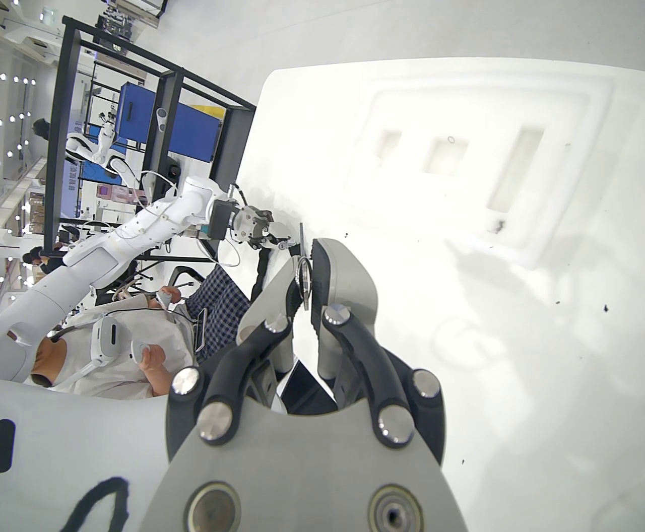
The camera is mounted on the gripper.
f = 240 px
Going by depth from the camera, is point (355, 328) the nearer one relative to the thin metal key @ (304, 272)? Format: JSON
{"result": true}
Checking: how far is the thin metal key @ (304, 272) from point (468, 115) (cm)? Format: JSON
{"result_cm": 33.3}
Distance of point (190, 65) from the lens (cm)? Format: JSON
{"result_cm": 258.5}
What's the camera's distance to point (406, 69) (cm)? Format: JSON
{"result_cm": 36.4}
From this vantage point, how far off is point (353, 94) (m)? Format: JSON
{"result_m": 0.447}
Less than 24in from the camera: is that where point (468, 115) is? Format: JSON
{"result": true}
